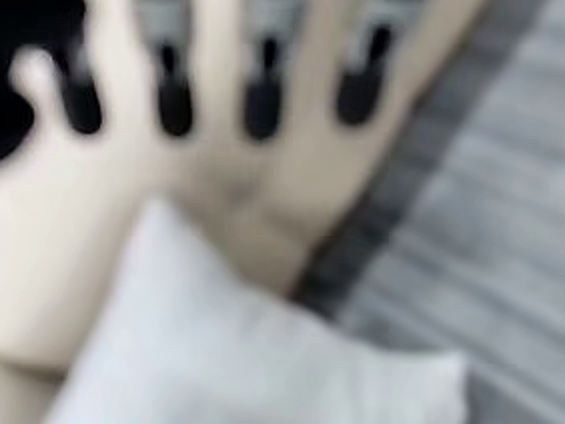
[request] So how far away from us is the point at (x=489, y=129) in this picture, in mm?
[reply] 768mm or so.
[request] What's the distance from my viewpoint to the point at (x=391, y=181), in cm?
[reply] 79.6cm from the camera.
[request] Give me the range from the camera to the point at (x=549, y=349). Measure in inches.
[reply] Maybe 25.6in.
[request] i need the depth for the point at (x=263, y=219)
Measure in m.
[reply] Depth: 0.607m.
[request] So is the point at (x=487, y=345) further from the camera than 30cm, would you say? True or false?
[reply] true
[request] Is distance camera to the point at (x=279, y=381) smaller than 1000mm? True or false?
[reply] true
